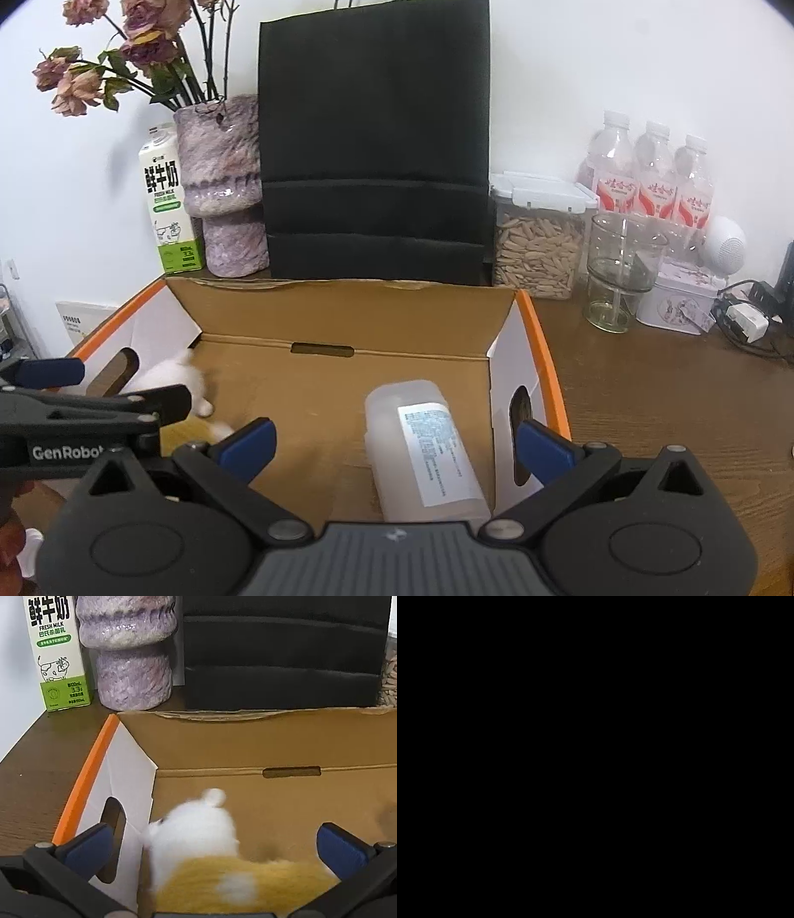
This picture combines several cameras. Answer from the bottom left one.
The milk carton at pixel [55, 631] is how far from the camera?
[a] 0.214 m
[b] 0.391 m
b
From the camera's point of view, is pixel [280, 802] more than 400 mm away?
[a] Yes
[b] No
b
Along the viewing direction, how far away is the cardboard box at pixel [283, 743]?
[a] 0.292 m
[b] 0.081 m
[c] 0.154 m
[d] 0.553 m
a
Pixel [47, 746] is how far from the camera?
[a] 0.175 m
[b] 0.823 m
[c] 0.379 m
c
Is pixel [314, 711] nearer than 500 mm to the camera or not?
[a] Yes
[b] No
a
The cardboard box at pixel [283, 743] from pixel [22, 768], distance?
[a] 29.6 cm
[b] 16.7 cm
a
